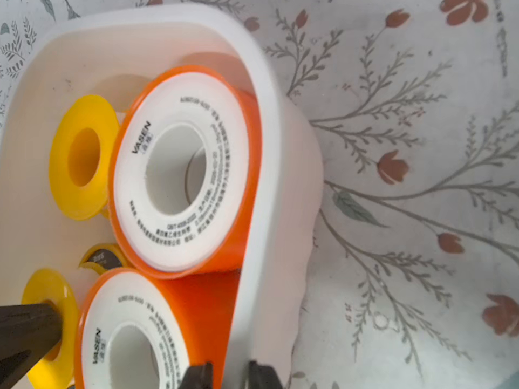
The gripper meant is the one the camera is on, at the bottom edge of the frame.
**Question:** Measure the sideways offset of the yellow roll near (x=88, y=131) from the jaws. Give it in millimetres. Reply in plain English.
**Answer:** Centering the tool tip on the yellow roll near (x=88, y=131) calls for a sideways translation of 72mm left.

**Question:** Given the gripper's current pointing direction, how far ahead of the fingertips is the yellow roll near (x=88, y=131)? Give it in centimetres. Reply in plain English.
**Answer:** The gripper's remaining advance to be level with the yellow roll near (x=88, y=131) is 11.0cm.

